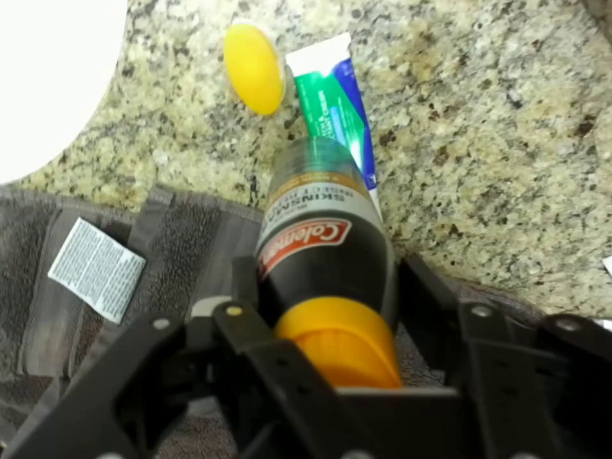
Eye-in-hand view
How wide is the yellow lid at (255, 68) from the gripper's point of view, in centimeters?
~2.0 cm
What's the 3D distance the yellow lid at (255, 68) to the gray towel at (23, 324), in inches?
~9.8 in
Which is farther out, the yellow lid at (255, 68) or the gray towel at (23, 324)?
the gray towel
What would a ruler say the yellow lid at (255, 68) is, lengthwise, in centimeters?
~3.6 cm
